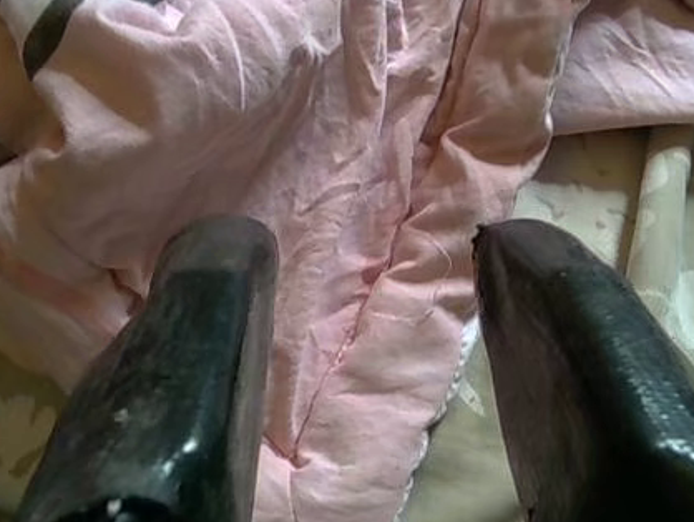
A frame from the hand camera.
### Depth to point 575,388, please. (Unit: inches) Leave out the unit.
2.5

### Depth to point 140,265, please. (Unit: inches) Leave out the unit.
10.2

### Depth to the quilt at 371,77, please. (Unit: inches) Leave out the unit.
11.5

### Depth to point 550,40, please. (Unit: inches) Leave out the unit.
11.0

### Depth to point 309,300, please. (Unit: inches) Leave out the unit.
11.1

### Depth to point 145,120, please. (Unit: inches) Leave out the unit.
8.7

